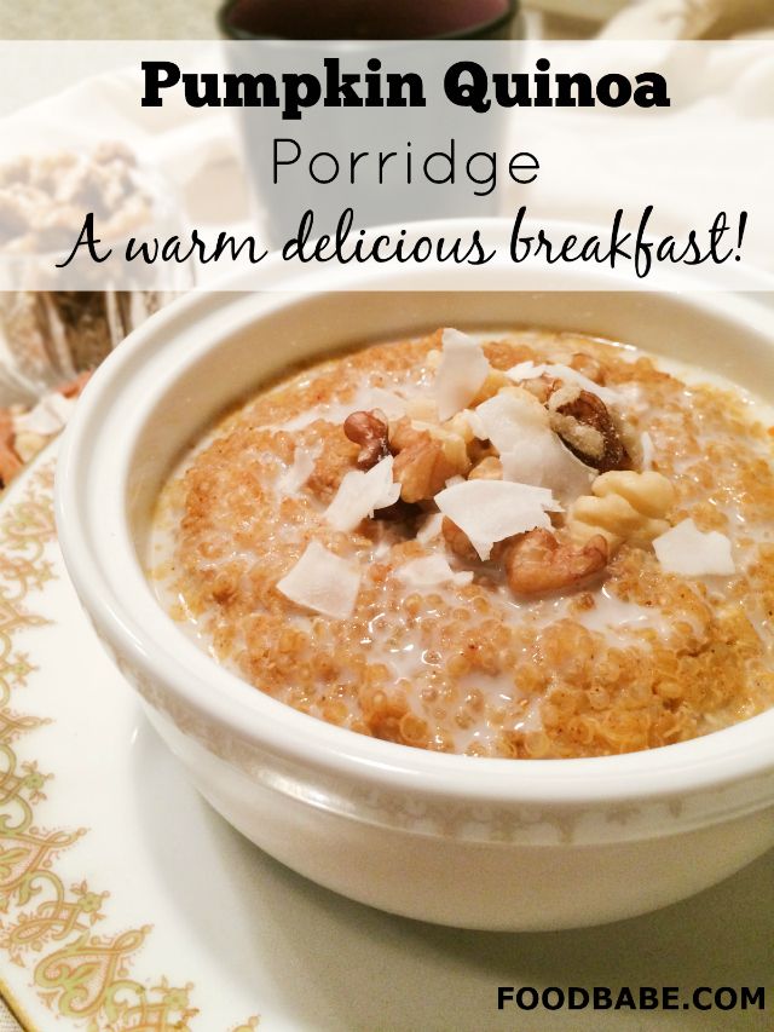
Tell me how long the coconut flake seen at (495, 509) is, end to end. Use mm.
19 millimetres
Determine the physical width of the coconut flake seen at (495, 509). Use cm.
1.3 centimetres
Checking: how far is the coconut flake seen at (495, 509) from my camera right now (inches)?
9.7 inches
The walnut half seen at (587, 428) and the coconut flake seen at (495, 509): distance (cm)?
2.6 centimetres
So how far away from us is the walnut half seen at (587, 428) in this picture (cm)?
26.1 centimetres
